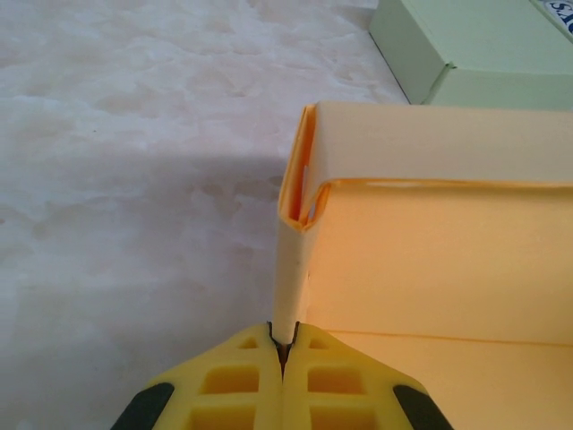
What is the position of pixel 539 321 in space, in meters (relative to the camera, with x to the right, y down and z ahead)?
(0.097, 0.039, 0.131)

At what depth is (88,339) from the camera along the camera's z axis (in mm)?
132

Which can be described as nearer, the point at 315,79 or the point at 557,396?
the point at 557,396

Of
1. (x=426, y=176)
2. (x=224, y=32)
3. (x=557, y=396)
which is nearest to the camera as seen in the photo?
(x=426, y=176)

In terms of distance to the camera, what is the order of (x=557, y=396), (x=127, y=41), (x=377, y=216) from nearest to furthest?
1. (x=377, y=216)
2. (x=557, y=396)
3. (x=127, y=41)

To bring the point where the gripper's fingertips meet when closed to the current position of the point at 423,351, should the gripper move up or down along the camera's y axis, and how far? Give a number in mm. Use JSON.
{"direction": "down", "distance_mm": 19}

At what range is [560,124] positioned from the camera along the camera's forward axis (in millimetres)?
80

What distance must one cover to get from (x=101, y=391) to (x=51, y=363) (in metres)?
0.021

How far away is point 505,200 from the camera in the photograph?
101 millimetres

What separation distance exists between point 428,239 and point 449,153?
47 mm

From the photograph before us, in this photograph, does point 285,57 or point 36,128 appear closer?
point 36,128

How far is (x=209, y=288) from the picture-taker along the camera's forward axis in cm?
15.3

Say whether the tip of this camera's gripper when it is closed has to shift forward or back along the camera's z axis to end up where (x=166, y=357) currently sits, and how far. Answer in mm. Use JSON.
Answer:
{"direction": "forward", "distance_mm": 41}

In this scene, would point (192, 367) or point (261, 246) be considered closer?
point (192, 367)

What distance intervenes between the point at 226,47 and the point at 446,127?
8.24 inches

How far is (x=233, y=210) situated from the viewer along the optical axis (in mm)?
176

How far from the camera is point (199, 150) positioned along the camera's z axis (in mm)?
191

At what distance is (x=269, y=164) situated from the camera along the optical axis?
197mm

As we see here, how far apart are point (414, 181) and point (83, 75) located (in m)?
0.209

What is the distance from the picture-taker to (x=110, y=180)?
16.9 cm

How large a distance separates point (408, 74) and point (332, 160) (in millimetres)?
228

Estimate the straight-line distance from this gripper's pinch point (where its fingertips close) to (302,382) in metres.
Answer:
0.029

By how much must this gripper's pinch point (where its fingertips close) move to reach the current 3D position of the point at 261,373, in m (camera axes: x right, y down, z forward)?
(-0.004, -0.004, -0.025)

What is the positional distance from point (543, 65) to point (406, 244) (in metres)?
0.235

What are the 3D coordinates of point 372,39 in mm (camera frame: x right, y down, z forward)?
(77, -149, 293)

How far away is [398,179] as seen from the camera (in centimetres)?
6.1

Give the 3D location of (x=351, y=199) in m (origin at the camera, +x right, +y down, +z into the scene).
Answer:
(0.021, -0.005, 0.102)
